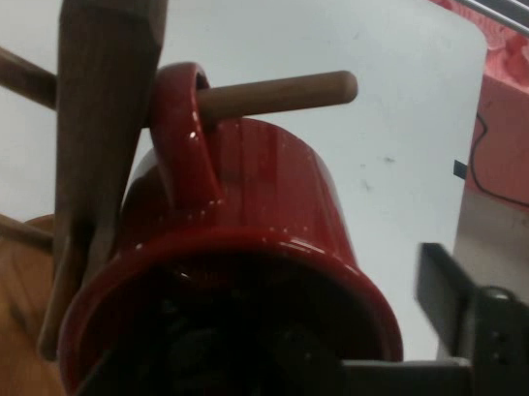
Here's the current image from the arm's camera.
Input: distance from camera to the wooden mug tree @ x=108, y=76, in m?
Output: Approximately 0.138 metres.
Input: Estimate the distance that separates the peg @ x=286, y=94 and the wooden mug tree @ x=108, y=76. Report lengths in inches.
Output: Approximately 1.7 inches.
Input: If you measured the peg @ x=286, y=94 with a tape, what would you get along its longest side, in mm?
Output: Approximately 41 millimetres.
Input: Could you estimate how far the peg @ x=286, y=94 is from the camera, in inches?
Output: Approximately 5.8 inches.
